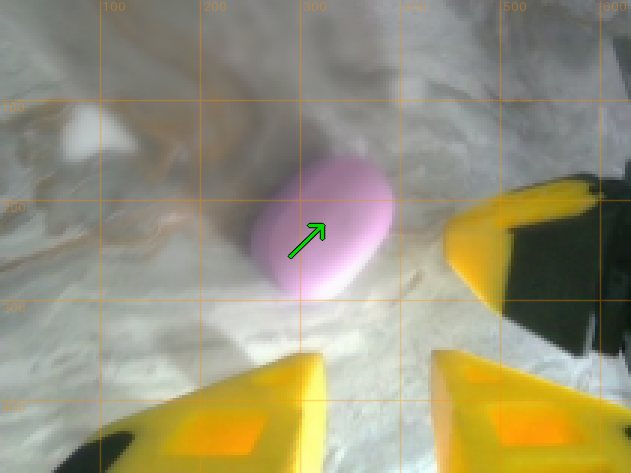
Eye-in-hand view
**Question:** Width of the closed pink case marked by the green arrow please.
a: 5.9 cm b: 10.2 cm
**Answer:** a

